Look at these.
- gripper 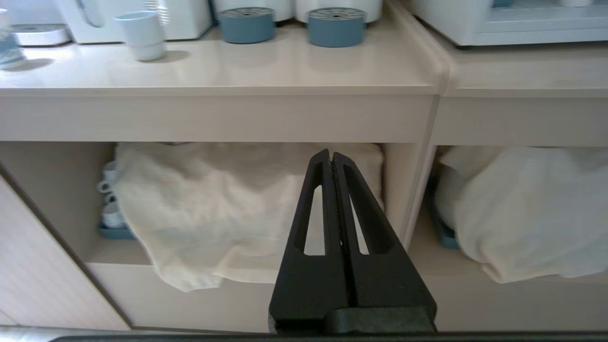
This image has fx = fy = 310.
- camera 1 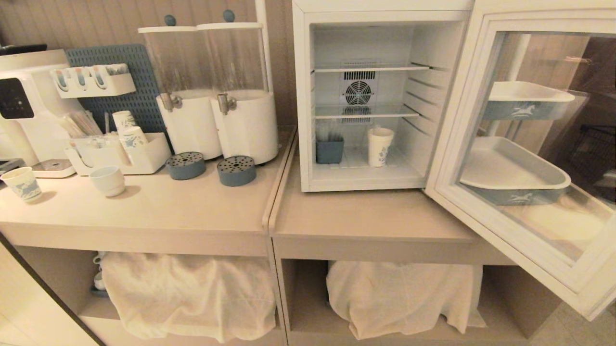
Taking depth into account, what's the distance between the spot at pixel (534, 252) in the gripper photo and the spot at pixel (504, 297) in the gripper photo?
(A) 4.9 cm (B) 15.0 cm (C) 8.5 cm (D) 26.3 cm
B
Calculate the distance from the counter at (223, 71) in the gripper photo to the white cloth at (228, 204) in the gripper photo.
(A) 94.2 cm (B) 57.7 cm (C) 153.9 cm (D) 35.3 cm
D
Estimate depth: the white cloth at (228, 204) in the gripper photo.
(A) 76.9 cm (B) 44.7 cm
A
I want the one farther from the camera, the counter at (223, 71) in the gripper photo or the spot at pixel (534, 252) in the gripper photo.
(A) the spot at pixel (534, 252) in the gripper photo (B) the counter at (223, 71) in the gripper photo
A
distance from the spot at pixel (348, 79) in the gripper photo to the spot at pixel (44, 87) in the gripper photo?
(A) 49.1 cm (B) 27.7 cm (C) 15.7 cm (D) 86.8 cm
A
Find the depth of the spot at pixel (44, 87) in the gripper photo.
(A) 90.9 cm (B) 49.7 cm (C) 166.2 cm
B
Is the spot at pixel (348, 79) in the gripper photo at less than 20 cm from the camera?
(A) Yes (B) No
B
